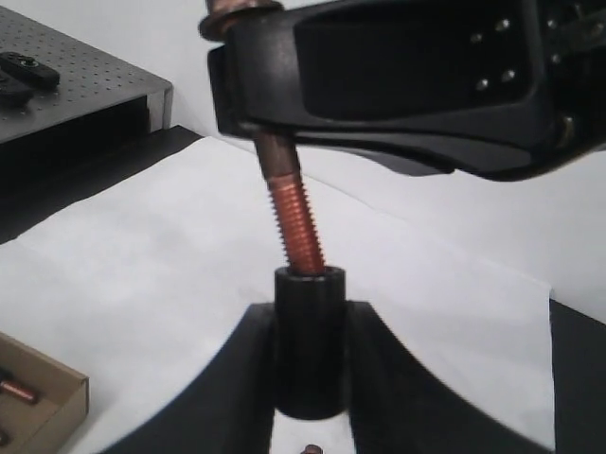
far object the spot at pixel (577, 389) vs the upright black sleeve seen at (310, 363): spot at pixel (577, 389)
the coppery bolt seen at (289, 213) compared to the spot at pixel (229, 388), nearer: spot at pixel (229, 388)
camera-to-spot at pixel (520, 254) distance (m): 0.636
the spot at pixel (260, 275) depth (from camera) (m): 0.543
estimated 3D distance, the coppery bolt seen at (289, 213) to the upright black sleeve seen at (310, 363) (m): 0.033
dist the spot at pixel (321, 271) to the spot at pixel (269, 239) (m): 0.495
